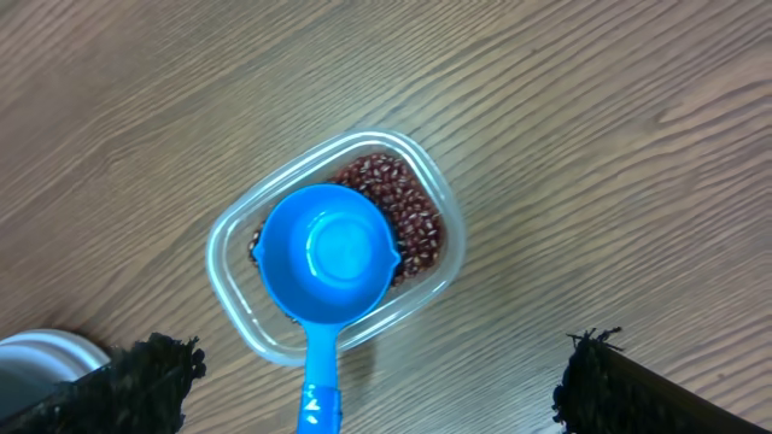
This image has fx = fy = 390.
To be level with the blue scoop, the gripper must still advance 16.3 cm.
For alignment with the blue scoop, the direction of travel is left.
